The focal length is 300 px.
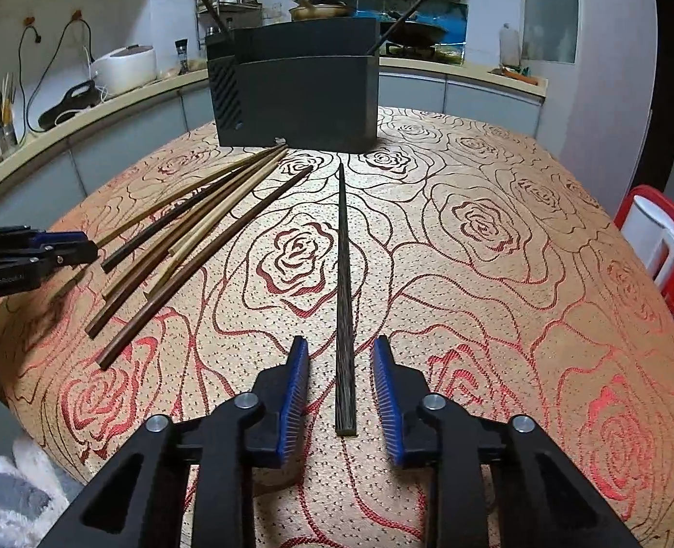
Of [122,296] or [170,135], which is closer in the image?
[122,296]

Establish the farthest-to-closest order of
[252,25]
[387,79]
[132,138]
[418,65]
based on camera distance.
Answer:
[252,25]
[387,79]
[418,65]
[132,138]

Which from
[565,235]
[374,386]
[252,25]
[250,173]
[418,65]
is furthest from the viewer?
[252,25]

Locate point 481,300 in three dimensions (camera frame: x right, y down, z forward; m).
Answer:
(0.081, 0.015, 0.153)

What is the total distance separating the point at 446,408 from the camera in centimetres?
7.3

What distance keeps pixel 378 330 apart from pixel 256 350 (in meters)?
0.059

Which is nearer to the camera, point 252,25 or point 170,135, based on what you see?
point 170,135

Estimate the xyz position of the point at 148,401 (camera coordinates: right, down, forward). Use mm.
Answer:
(-87, 59, 108)

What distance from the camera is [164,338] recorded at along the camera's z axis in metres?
0.136

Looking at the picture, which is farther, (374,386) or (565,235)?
(565,235)

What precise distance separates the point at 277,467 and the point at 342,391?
0.172ft

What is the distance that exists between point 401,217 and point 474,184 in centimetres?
11.0

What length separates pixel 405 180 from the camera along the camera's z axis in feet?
0.872

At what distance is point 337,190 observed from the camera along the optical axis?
0.248m

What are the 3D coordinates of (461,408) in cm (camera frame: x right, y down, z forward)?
(3.5, 3.8, 7.3)

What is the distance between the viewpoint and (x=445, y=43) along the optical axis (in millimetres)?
1137

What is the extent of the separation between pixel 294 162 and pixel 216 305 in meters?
0.200

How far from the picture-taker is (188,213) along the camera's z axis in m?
0.218

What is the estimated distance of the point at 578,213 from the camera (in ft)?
0.776

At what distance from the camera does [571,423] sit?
93mm

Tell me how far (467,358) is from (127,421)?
16.2cm

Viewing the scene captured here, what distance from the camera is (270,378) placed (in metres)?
0.094

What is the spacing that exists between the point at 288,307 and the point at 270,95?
0.896 feet
